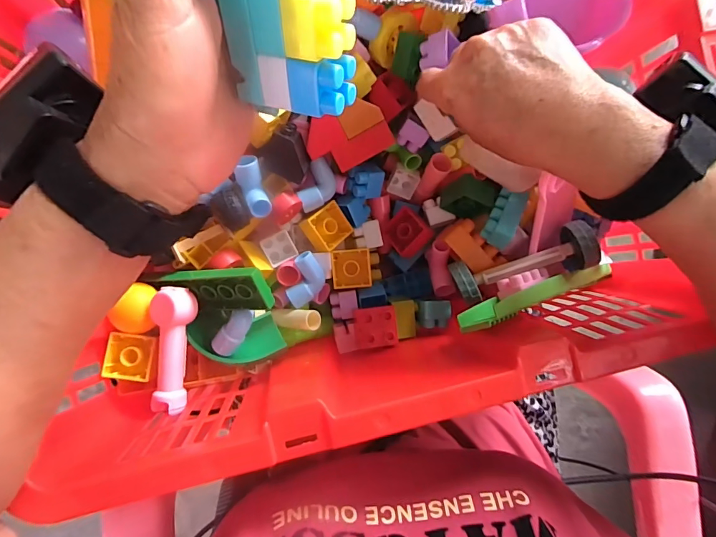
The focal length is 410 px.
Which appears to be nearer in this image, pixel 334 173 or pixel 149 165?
pixel 149 165

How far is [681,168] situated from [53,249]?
0.28m

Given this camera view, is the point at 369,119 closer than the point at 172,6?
No

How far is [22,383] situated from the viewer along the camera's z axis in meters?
0.18

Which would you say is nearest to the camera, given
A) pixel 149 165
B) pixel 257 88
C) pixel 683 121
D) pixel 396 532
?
pixel 149 165

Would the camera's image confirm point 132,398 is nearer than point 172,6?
No

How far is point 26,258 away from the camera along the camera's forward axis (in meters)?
0.17

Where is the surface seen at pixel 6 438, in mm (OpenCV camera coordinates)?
(-154, 75, 181)

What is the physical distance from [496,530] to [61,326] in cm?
26.1

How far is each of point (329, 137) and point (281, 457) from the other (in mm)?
224

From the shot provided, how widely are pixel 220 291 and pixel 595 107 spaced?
0.844 ft

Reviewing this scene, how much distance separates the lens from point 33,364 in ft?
0.59

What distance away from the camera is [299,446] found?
0.24m

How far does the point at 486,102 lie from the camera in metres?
0.24

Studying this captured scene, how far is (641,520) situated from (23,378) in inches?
21.09

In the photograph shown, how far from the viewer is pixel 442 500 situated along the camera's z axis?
0.27 meters

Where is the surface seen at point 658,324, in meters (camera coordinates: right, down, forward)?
(0.194, 0.036, 0.266)

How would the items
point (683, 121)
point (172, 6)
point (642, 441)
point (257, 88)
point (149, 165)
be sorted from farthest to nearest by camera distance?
point (642, 441), point (683, 121), point (257, 88), point (149, 165), point (172, 6)

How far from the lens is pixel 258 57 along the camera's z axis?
0.18 metres

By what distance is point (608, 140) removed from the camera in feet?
0.70

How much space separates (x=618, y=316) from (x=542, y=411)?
0.21 m

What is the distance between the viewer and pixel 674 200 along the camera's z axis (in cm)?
21.3

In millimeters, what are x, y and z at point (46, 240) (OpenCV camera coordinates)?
(-125, -11, 165)
